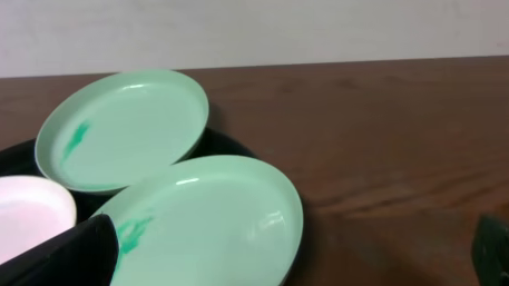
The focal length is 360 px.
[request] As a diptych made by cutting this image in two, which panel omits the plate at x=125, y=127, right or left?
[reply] right
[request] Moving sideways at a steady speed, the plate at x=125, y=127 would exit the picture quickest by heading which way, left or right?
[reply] left
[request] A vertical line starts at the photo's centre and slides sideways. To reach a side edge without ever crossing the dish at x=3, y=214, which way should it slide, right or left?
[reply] right
